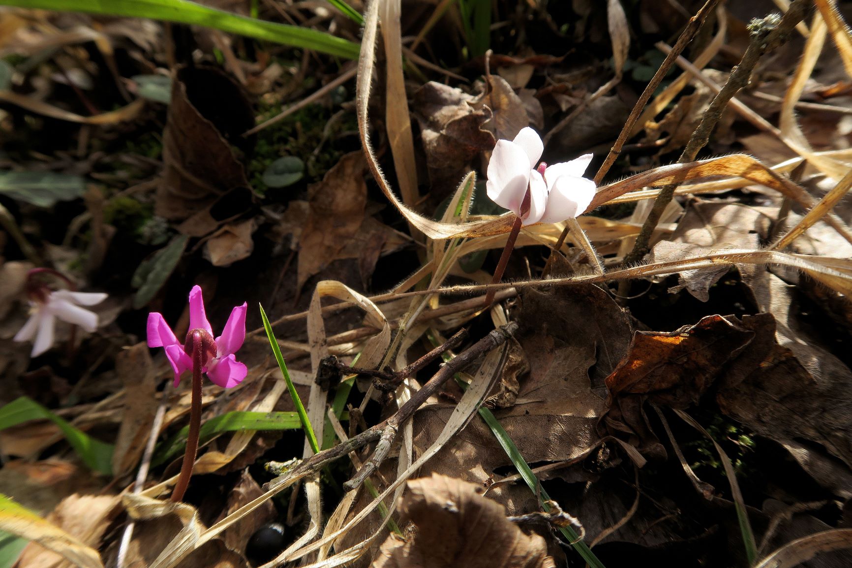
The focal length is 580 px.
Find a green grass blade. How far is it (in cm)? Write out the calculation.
Position in the image: (526, 470)
Opposite edges: (427, 333), (595, 567)
Apparent span = sqrt((595 - 427)**2 + (567 - 333)**2) = 288 px
Physical span ~ 5.3 cm
Distance from the camera = focal length * physical span / apparent span = 580 * 5.3 / 288 = 10.7 cm
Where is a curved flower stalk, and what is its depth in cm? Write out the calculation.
Position in the image: (200, 364)
Opposite edges: (181, 499), (200, 287)
Apparent span = sqrt((200 - 181)**2 + (499 - 287)**2) = 213 px
Physical span ~ 3.8 cm
Distance from the camera = focal length * physical span / apparent span = 580 * 3.8 / 213 = 10.3 cm
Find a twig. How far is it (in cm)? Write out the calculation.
Position in the image: (398, 415)
Opposite edges: (272, 485), (517, 325)
Apparent span = sqrt((517 - 272)**2 + (485 - 325)**2) = 293 px
Physical span ~ 5.7 cm
Distance from the camera = focal length * physical span / apparent span = 580 * 5.7 / 293 = 11.3 cm
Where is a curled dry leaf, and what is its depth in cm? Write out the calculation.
Position in the image: (670, 374)
Opposite edges: (600, 430), (763, 315)
Apparent span = sqrt((763 - 600)**2 + (430 - 315)**2) = 199 px
Physical span ~ 3.7 cm
Distance from the camera = focal length * physical span / apparent span = 580 * 3.7 / 199 = 10.8 cm
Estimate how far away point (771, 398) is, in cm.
10.6
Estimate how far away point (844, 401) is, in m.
0.102
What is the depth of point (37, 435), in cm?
14.4
